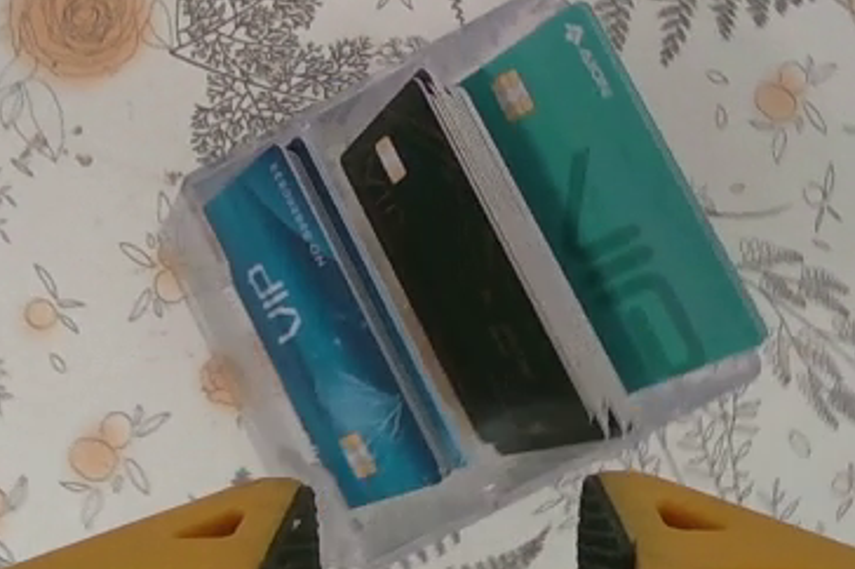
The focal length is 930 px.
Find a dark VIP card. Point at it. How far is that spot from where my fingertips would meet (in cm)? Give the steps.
Where the fingertips would meet: pixel (449, 521), depth ≈ 9.4 cm
Dark VIP card: pixel (412, 186), depth ≈ 21.8 cm
Ahead = object depth - fingertip depth = 21.8 - 9.4 = 12.4 cm
Right of the fingertips ≈ -0.8 cm
Down from the fingertips ≈ -3.3 cm
Distance = √(ahead² + right² + down²) = √(12.4² + (-0.8)² + (-3.3)²) = 12.9 cm
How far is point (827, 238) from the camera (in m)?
0.28
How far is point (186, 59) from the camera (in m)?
0.28
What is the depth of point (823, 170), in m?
0.28
